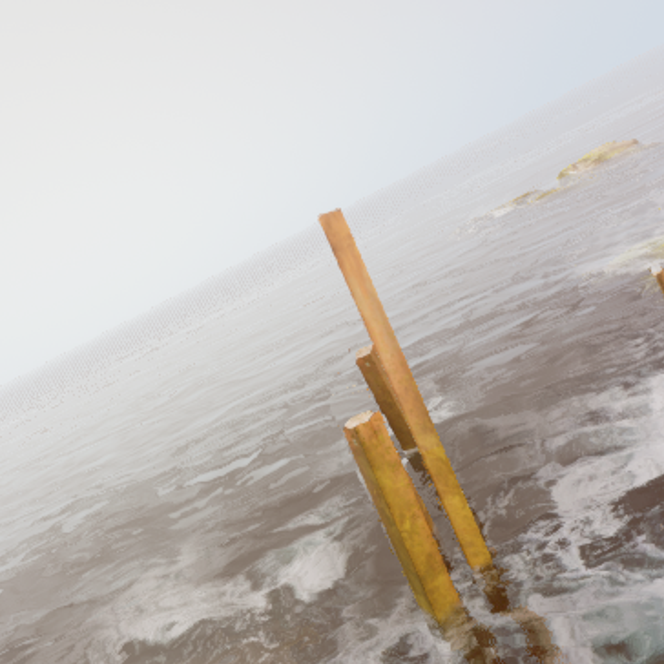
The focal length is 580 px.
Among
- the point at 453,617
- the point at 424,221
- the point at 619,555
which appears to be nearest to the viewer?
the point at 453,617

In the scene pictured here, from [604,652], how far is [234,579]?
739 cm

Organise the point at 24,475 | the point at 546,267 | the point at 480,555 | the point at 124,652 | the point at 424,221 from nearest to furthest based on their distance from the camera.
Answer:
the point at 480,555, the point at 124,652, the point at 546,267, the point at 24,475, the point at 424,221

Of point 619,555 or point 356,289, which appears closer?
point 356,289

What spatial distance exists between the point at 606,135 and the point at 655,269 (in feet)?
180

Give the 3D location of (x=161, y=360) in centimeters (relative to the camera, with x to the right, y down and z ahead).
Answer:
(-1969, 334, 6414)

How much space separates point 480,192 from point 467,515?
69.1m

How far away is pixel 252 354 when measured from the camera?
38794 millimetres

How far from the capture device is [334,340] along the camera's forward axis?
31174 mm

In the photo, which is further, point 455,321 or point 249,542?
point 455,321

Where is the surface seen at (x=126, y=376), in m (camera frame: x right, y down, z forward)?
(-24.21, 5.34, 65.13)

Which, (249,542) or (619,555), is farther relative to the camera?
(249,542)

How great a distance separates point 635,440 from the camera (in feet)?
37.3

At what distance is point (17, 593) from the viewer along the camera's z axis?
16.8m

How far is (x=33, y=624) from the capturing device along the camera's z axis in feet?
46.9

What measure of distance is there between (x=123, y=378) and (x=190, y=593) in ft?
187

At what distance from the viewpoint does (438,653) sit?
8340 millimetres

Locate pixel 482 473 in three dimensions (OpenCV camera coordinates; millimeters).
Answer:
(2898, 2872, 12398)

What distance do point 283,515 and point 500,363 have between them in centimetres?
768

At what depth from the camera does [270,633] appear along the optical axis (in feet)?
32.4

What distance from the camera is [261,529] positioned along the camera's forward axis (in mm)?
14040

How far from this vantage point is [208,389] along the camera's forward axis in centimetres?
3428

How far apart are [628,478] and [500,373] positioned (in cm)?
675
